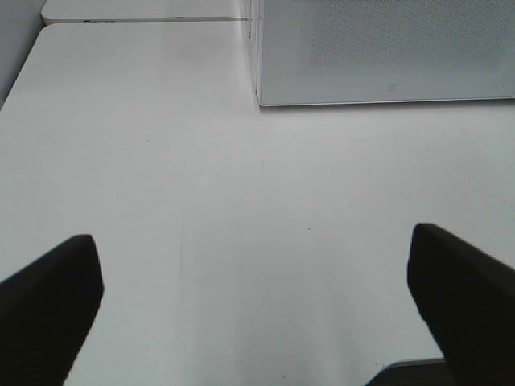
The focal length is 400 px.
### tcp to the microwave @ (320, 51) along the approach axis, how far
approximately 40.5 cm

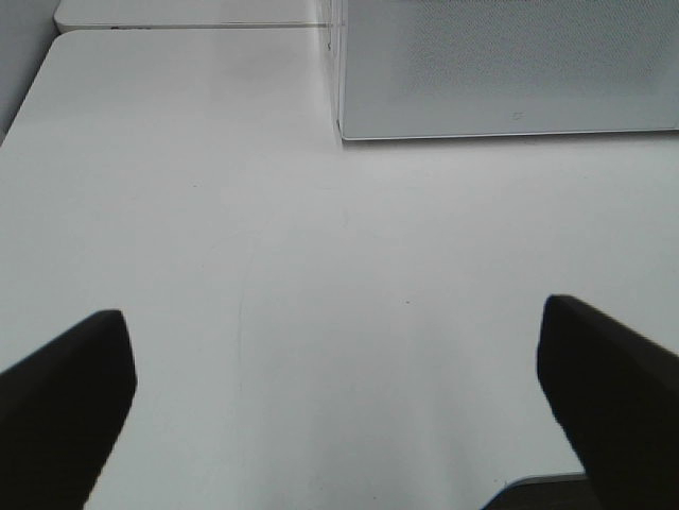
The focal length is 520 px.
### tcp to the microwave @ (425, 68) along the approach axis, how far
approximately 40.6 cm

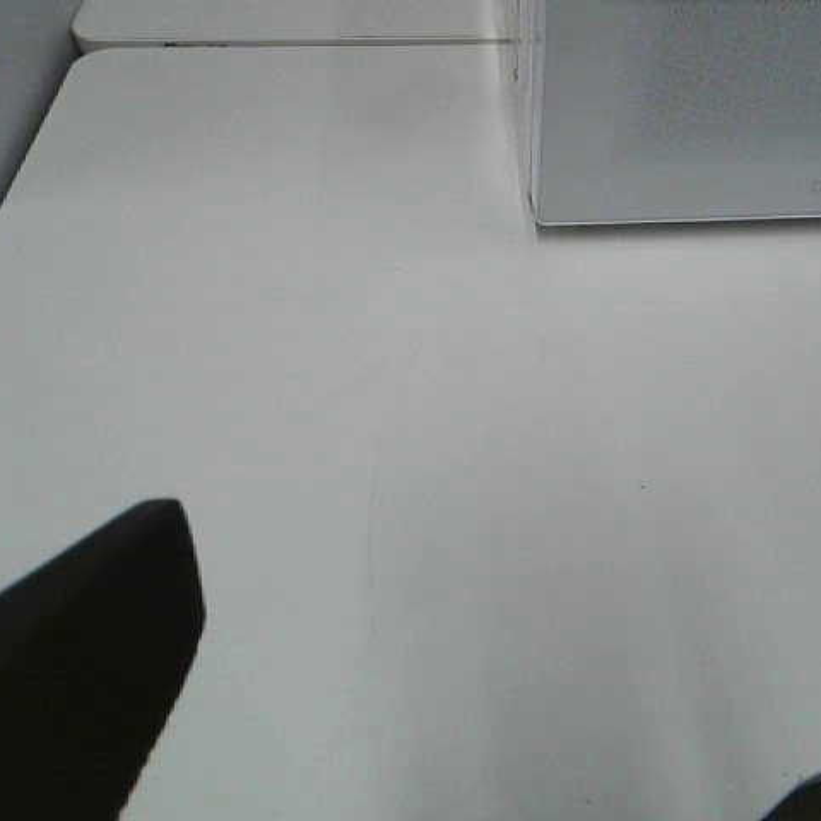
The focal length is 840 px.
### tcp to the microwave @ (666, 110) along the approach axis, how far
approximately 40.5 cm

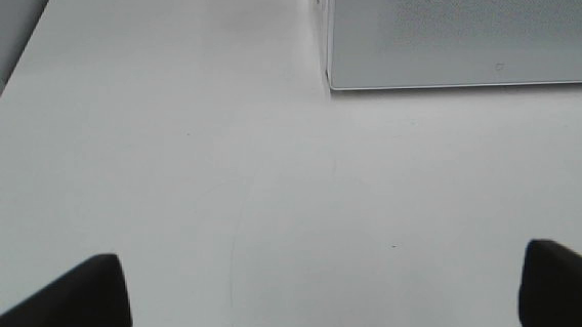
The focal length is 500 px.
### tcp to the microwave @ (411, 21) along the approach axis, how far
approximately 40.5 cm

